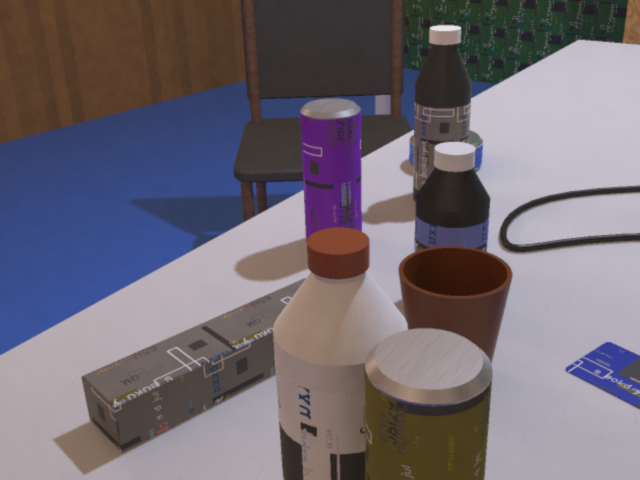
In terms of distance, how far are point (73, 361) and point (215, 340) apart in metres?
0.122

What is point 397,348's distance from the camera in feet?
1.079

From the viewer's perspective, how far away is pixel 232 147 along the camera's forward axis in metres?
3.348

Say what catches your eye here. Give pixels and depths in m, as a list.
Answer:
- bottle (440, 101): 0.752 m
- can (331, 164): 0.671 m

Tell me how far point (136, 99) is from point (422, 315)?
3.693 m

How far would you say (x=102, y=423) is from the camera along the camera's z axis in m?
0.485

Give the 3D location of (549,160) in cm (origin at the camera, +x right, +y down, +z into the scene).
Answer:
(27.3, -9.5, 91.8)

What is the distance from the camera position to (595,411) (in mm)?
496

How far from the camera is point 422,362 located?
0.319 m

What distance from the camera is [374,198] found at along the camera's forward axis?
32.66 inches

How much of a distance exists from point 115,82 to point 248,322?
3.540 metres

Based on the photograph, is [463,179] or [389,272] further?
[389,272]

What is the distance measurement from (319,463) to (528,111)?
83.0cm

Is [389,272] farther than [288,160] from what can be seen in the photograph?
No

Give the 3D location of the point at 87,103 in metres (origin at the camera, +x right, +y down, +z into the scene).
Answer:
(-1.133, -0.665, 3.763)

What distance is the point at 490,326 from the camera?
0.485 m

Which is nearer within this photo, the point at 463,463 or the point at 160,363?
the point at 463,463

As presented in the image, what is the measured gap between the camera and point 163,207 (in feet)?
9.068
